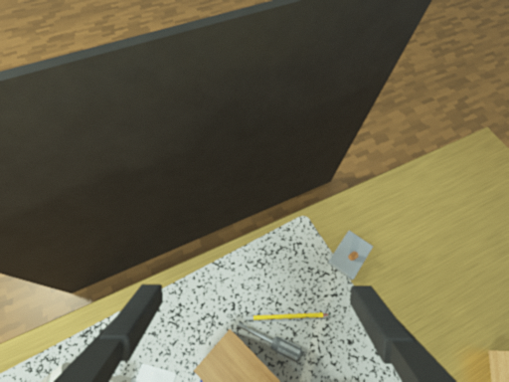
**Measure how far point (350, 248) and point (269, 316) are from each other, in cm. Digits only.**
18

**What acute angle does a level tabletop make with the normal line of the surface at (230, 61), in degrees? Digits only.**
0

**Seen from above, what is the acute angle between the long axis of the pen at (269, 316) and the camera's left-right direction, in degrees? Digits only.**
2

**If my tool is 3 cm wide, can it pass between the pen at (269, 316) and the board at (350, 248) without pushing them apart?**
Yes

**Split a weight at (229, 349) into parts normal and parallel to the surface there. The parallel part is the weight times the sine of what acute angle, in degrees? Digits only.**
0

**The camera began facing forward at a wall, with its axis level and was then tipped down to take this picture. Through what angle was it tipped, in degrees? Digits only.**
64

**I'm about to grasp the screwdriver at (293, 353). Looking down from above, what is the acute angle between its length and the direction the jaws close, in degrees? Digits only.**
24

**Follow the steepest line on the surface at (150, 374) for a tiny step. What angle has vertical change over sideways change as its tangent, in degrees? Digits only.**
0

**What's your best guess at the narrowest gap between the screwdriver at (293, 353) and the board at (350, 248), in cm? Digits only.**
14

